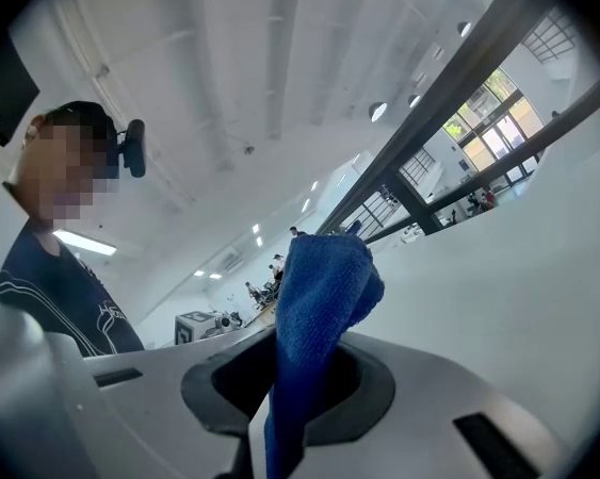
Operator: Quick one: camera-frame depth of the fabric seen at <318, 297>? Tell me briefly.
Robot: I'd estimate 0.3 feet.
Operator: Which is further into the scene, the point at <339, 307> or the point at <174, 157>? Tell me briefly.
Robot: The farther one is the point at <174, 157>.
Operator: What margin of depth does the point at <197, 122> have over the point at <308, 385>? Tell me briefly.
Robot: About 6.5 feet further away.
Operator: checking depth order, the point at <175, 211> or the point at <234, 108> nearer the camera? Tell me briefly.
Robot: It's the point at <234, 108>.
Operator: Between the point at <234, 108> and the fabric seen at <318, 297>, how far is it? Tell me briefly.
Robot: Approximately 11.4 feet.
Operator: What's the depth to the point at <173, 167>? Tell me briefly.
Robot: The point at <173, 167> sits about 7.4 feet away.
